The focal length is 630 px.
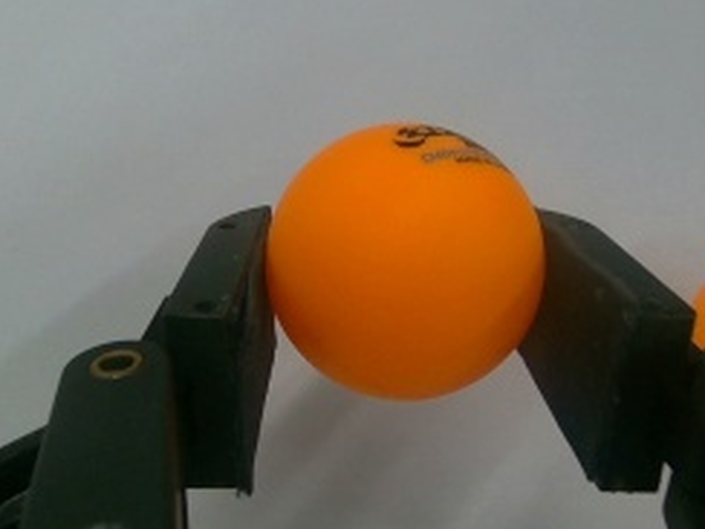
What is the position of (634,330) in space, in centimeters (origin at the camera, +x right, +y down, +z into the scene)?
(3.3, 0.8, 7.4)

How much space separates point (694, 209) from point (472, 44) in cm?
8.3

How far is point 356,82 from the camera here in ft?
0.616

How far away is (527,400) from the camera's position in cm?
14.3

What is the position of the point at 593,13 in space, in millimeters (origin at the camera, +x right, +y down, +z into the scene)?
(82, -86, 214)

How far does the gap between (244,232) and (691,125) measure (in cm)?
15.7

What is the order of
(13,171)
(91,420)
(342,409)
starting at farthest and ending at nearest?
(13,171)
(342,409)
(91,420)

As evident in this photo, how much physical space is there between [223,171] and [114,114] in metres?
0.038

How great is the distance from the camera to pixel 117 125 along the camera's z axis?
17.2cm

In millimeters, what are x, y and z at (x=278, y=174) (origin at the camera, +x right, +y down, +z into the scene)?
(-20, -24, 169)

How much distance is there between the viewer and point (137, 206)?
0.523 feet

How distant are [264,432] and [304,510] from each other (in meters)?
0.018

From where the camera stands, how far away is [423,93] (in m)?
0.188

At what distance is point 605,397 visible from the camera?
0.257 feet

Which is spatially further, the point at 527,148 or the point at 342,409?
the point at 527,148

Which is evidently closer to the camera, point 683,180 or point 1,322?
point 1,322

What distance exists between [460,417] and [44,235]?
0.359ft

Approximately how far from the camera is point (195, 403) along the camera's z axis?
0.076 meters

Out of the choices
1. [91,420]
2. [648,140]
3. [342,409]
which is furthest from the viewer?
[648,140]

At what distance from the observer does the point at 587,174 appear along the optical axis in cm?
17.8

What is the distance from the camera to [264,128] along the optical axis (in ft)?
0.577
